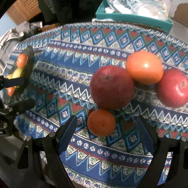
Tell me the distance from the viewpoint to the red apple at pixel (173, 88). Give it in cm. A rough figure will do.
11 centimeters
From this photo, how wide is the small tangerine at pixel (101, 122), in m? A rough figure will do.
0.04 meters
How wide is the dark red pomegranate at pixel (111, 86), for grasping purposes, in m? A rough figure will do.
0.06 meters
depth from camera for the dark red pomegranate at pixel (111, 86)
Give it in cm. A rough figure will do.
11 centimeters
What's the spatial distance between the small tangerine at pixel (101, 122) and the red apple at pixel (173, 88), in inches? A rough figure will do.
5 inches
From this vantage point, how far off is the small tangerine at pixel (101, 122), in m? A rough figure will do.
0.12 meters
